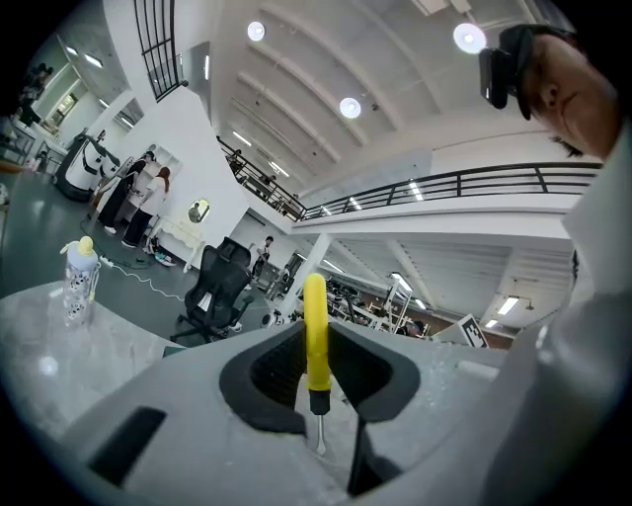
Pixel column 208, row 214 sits 293.9 centimeters from the camera.
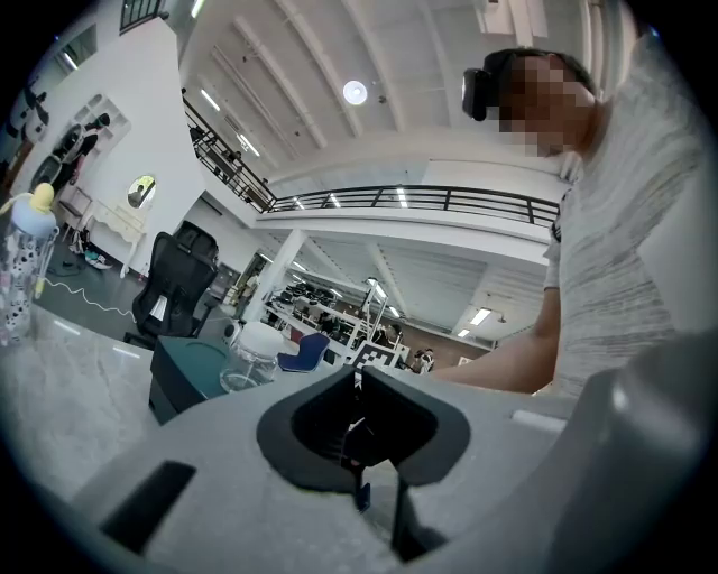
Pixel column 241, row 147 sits 457.0 centimeters from the camera.
